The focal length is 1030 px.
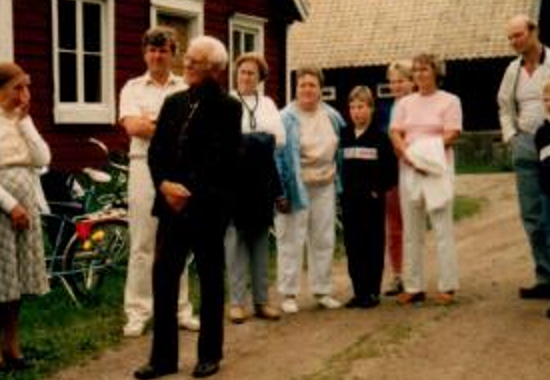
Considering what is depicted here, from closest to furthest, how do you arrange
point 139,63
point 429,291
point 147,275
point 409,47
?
1. point 147,275
2. point 429,291
3. point 139,63
4. point 409,47

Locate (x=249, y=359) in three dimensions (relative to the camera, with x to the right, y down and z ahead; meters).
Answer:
(-0.16, 1.04, 6.40)

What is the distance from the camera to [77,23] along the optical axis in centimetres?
1231

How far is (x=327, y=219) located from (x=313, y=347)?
5.19ft

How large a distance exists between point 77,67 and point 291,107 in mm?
5034

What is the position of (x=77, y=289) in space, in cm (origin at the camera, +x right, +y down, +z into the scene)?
(-162, 81, 842)

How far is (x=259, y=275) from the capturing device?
762 centimetres

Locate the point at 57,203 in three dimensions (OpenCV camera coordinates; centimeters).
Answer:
(-187, 11, 880)

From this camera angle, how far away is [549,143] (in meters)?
7.32

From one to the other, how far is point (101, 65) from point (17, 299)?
23.2ft

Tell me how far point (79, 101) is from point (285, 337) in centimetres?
626

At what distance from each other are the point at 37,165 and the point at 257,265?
193cm

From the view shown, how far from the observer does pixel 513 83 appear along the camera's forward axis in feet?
26.2

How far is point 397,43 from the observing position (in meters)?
31.1

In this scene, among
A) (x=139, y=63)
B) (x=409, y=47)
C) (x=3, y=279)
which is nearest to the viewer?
(x=3, y=279)

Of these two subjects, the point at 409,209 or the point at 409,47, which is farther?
the point at 409,47

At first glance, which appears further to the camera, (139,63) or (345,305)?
(139,63)

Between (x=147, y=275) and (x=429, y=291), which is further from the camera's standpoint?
(x=429, y=291)

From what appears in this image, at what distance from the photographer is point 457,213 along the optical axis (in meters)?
15.1

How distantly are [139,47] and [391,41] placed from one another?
18.6 meters

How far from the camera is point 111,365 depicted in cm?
640

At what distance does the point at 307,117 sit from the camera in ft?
26.5

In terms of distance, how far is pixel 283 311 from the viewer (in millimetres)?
7868
